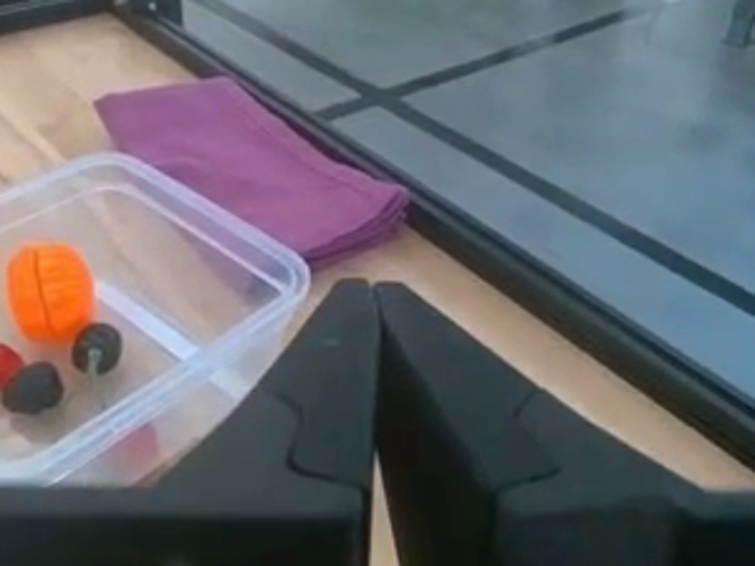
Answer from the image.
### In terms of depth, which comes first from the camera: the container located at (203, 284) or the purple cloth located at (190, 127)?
the container

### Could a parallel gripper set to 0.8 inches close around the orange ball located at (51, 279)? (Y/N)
N

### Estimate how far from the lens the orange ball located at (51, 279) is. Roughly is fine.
16 inches

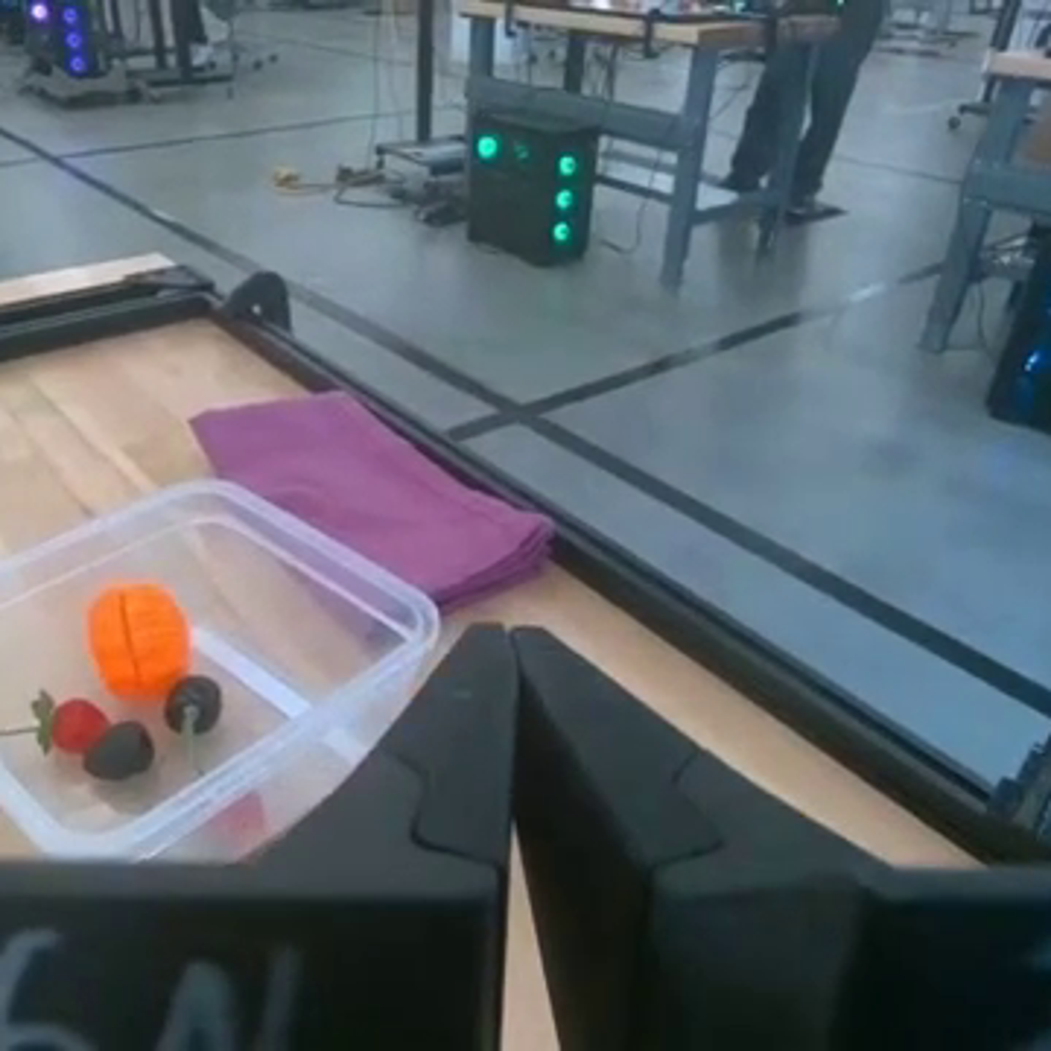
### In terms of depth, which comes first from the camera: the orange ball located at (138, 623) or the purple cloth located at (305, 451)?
the orange ball

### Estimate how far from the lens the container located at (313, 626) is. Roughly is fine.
18 inches

